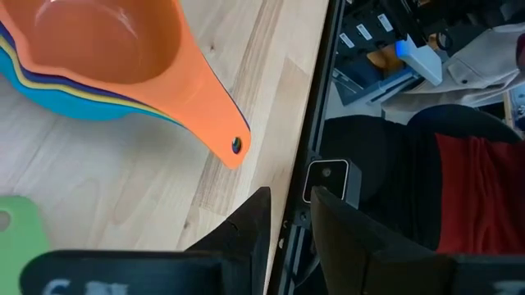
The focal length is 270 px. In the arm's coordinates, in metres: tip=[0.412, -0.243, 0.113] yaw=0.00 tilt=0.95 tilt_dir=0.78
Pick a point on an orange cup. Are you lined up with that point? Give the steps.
Orange cup: pixel (116, 44)
Going straight down, the gripper lands at: (166, 206)
Offset right in the image: about -0.052 m
Offset up in the image: about 0.092 m
Image right, in the arm's axes = (cos(yaw), sin(yaw)) = (cos(0.00), sin(0.00)) = (1.000, 0.000)
Image up, in the arm's axes = (-sin(yaw), cos(yaw)) = (0.000, 1.000)
Move = offset right * image right + offset up * image up = -0.052 * (1.000, 0.000) + 0.092 * (0.000, 1.000) = (-0.052, 0.092) m
New position = tip + move = (0.412, -0.243) + (-0.052, 0.092) = (0.360, -0.151) m
Length of the move = sqrt((-0.052)^2 + 0.092^2) = 0.106 m
Lined up (within 0.02 m)? 0.106 >= 0.02, so no
